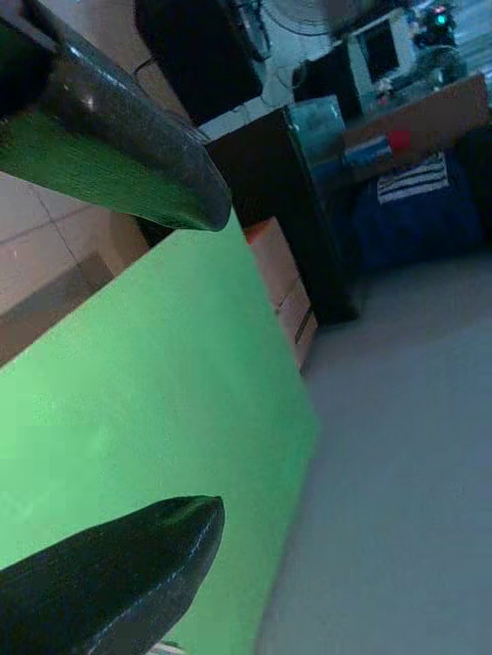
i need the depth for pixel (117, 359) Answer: It's 0.365 m away.
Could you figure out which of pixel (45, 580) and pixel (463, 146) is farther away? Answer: I'd go with pixel (463, 146).
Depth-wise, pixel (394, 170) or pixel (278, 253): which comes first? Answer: Pixel (278, 253) is closer to the camera.
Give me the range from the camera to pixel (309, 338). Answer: About 0.948 m from the camera.
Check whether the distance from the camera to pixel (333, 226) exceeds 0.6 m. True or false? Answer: True
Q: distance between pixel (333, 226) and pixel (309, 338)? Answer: They're about 0.255 m apart.
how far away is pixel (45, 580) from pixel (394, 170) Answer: 1.173 m
